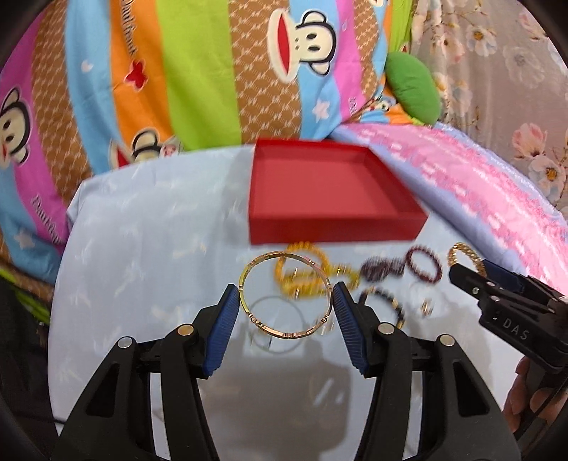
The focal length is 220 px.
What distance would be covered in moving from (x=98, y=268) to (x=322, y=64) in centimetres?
58.7

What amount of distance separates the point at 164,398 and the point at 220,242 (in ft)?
0.779

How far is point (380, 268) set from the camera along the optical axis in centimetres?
24.3

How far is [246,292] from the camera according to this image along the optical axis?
0.222m

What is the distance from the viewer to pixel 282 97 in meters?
0.406

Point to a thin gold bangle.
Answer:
[284,334]

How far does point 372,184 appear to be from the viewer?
39.1 centimetres

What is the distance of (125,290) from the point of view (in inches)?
7.94

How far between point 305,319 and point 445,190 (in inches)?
14.61

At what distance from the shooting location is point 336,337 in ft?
0.617

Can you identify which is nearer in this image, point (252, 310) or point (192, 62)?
point (252, 310)

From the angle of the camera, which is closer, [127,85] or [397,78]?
[127,85]

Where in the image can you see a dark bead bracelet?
[386, 301]

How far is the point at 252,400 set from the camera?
142 mm

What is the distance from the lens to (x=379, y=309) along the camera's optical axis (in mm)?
209

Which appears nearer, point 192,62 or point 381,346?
point 381,346

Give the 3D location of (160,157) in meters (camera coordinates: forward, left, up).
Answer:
(0.374, 0.248, 0.146)

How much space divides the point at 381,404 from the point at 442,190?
0.436 metres

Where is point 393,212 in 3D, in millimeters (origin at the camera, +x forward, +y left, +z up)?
(329, -181, 29)

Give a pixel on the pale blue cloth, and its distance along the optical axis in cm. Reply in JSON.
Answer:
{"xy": [149, 248], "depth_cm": 25.2}
